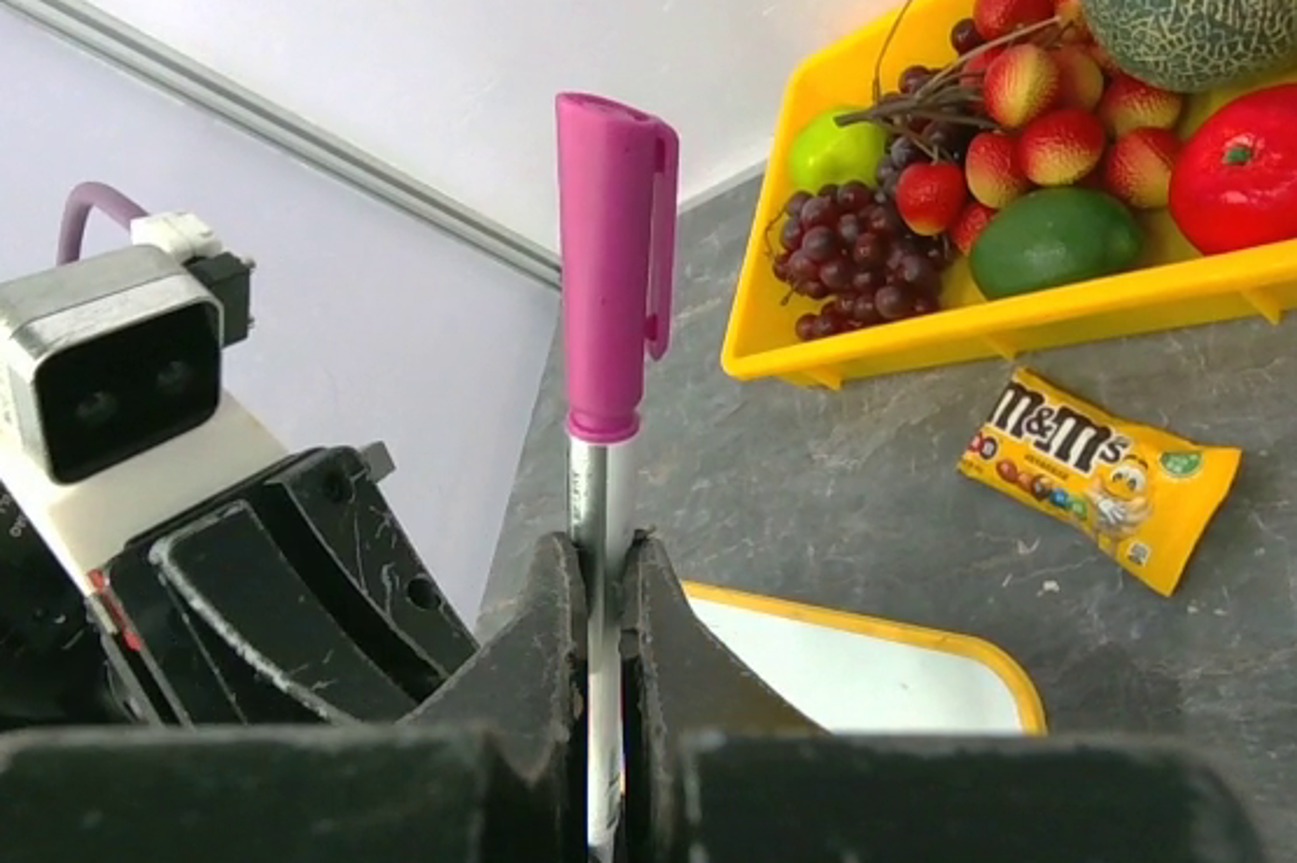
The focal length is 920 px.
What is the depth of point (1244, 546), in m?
0.37
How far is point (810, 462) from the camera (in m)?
0.60
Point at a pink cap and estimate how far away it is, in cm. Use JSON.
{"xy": [614, 260], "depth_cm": 11.3}
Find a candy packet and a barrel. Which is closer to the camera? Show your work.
Candy packet: pixel (1097, 476), depth ≈ 40.9 cm
Barrel: pixel (605, 563), depth ≈ 13.8 cm
Compare the depths: 13.8 < 40.9
Answer: barrel
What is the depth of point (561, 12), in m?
0.68
